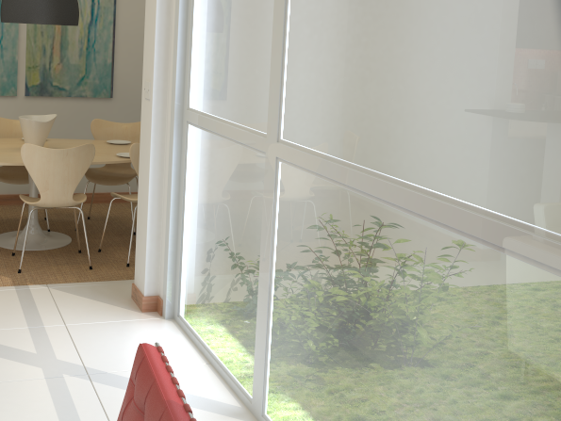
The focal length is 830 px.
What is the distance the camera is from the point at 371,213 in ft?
9.45

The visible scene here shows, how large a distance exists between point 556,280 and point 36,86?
20.7ft

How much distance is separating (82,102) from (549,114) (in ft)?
20.6

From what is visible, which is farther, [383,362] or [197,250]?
[197,250]

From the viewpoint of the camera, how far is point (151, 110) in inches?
192

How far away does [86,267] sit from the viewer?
5936 millimetres

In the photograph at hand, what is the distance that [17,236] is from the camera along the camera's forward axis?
19.9 ft

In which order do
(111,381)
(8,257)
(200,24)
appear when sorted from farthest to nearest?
(8,257), (200,24), (111,381)

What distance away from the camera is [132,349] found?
4.53 metres

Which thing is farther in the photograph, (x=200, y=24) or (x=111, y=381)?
(x=200, y=24)

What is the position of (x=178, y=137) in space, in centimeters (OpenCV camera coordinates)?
(-59, -42, 480)

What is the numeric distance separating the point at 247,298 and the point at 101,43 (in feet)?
14.8

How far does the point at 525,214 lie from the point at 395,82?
28.2 inches

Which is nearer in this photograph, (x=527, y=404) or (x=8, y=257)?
(x=527, y=404)

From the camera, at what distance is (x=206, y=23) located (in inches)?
173

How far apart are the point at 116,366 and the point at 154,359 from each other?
2058 mm

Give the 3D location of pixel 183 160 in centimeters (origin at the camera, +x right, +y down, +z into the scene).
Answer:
(-56, -29, 480)

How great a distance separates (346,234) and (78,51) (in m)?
5.29

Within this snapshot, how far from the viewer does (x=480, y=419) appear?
7.87ft

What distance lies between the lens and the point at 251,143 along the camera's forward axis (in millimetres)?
3829

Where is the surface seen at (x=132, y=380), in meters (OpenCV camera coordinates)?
(-0.43, 0.49, 2.45)

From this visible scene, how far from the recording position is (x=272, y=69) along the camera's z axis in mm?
3573

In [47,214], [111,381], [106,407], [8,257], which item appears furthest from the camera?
[47,214]
